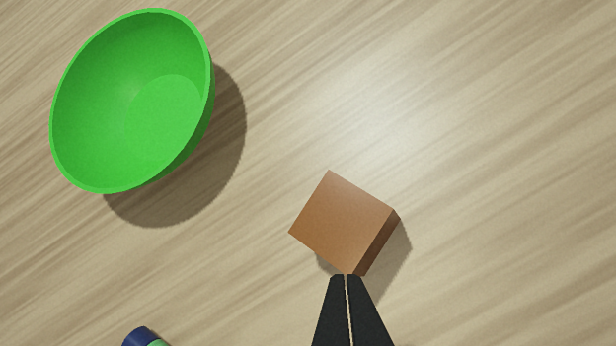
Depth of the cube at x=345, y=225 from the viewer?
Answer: 15.9cm.
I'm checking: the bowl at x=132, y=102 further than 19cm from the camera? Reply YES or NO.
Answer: YES.
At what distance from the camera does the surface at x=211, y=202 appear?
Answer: 22.4cm.
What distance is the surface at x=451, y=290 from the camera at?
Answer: 17.1cm.
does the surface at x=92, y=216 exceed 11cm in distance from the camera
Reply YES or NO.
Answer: YES.
